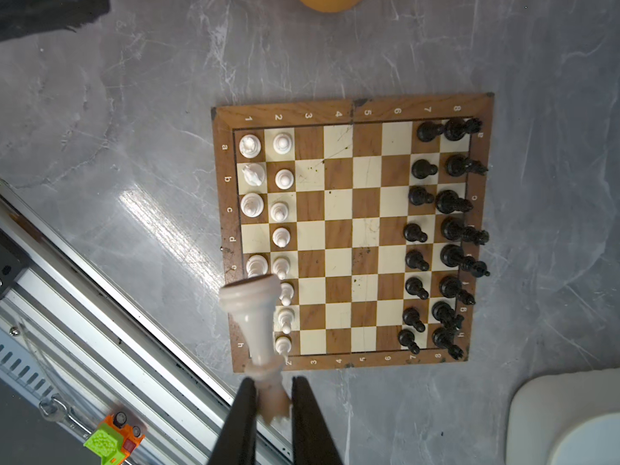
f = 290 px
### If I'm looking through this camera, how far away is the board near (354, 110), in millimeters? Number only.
247

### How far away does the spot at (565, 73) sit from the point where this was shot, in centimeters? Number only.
28.3

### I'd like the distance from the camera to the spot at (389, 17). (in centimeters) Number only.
25.0

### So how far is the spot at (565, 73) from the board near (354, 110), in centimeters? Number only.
19.5

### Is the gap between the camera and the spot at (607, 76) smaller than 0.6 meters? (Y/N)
Y

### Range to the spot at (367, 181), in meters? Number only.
0.261

